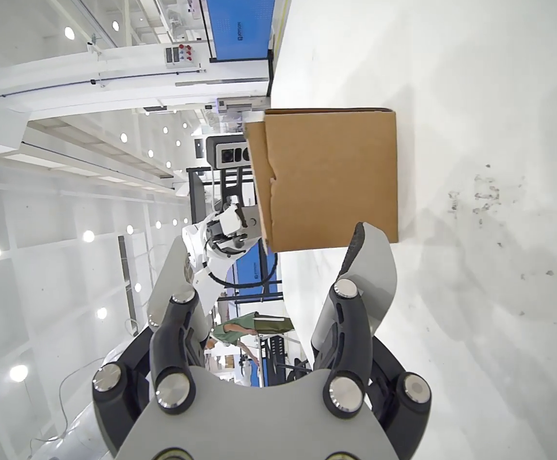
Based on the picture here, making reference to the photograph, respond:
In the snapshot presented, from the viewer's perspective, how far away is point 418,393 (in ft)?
0.22

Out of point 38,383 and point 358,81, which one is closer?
point 358,81

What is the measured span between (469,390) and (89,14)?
15.431ft

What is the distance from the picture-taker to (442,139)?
11.0cm

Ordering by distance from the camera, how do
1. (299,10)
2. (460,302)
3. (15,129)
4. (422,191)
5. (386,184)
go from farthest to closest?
(15,129), (299,10), (386,184), (422,191), (460,302)

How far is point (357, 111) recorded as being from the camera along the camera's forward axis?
0.465 ft

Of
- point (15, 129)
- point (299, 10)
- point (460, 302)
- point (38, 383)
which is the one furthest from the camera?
point (38, 383)

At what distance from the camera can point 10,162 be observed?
2758 mm

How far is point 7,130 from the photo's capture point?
2.35 meters

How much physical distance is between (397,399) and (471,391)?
6.6cm

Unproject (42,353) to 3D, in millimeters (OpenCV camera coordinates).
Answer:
(-3293, 1732, 2868)

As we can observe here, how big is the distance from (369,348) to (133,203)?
5.69m

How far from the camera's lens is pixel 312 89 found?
0.30 metres

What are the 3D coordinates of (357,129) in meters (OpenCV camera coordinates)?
(0.045, -0.059, 0.140)

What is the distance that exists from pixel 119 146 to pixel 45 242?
1885 mm

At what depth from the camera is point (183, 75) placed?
274.4 centimetres

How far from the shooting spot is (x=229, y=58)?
277.0cm

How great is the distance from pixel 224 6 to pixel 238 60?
0.69m

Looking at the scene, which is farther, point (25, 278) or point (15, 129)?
point (25, 278)

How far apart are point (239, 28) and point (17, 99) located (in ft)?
8.92

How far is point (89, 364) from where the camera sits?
3.52m

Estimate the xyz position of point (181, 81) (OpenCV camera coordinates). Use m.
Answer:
(-1.206, -1.794, 2.743)

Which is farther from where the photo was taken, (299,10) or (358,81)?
(299,10)
